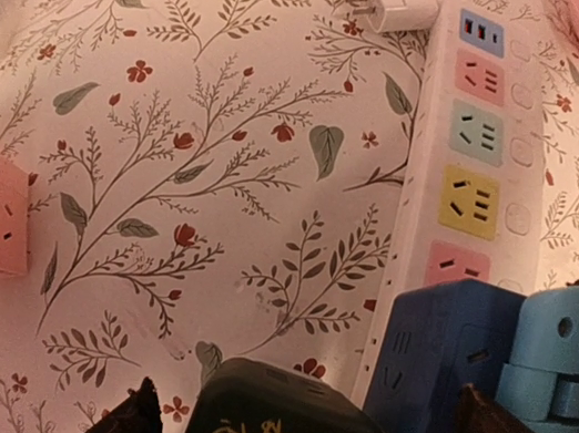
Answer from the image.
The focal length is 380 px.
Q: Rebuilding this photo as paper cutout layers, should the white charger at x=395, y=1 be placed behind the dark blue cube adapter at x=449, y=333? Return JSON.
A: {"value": "yes"}
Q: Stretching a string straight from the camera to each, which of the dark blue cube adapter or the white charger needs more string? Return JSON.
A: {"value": "the white charger"}
